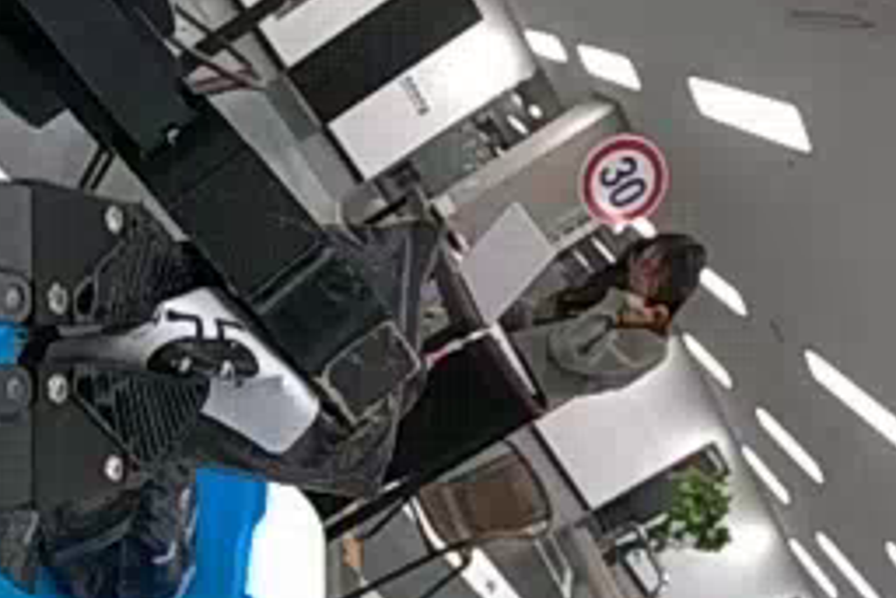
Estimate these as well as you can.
- the round sign, width
Tell me briefly.
- Something like 0.40 m.
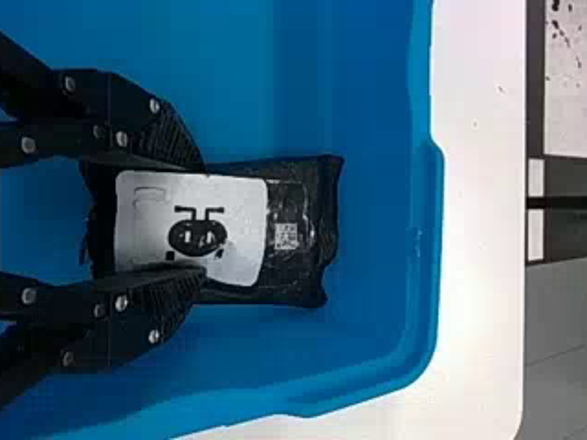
- the wht label located at column 191, row 215, width
Tell me briefly.
- Something like 0.04 m.
